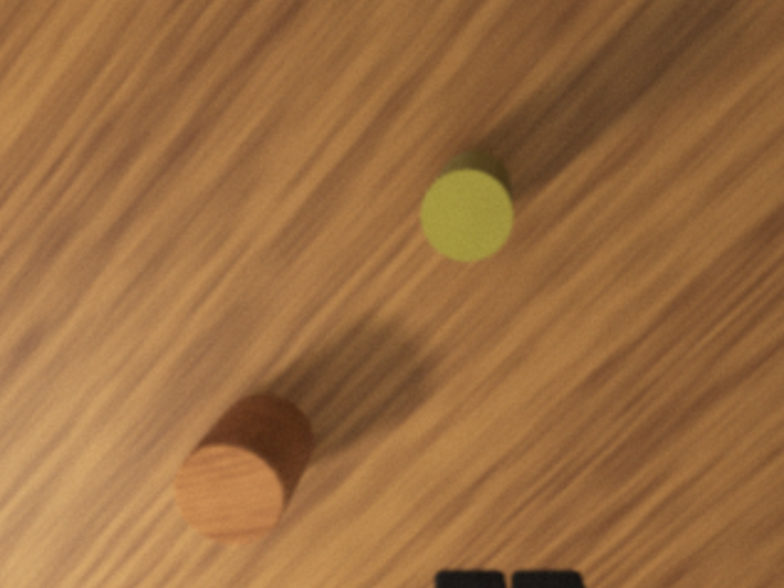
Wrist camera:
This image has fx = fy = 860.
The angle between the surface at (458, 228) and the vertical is 90°.
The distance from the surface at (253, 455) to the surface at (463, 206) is 12.8 cm.
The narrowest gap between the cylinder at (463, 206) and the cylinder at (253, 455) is 10.8 cm.
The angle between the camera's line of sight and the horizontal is 74°.
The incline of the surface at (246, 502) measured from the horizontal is 0°.
